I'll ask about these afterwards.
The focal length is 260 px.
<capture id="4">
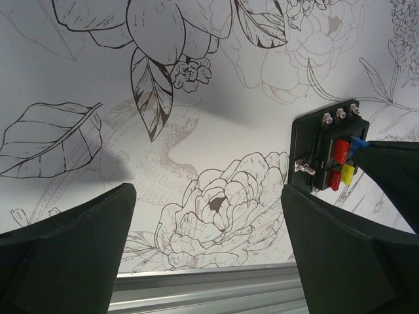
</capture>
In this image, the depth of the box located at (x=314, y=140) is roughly 213 millimetres.
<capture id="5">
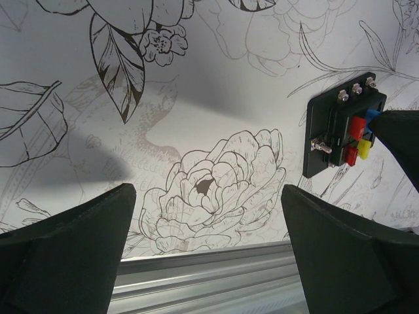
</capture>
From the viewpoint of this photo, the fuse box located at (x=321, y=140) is 222 millimetres away.
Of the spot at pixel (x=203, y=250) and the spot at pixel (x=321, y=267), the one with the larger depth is the spot at pixel (x=203, y=250).
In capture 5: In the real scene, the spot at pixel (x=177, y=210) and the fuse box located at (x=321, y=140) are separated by 136 millimetres, point to point.
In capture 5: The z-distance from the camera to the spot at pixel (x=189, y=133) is 163 millimetres.
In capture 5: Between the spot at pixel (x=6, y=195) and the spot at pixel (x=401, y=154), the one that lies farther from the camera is the spot at pixel (x=401, y=154).
